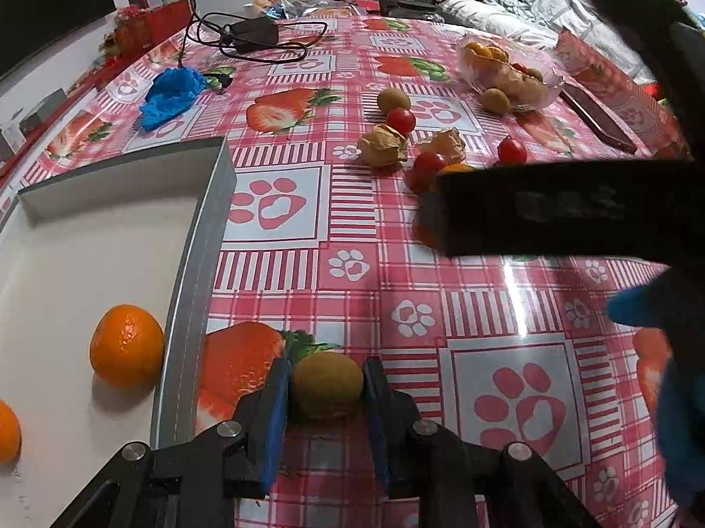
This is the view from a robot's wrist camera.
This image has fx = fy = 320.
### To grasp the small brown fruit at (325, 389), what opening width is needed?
2.4 cm

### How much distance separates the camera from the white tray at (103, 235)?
17.7 cm

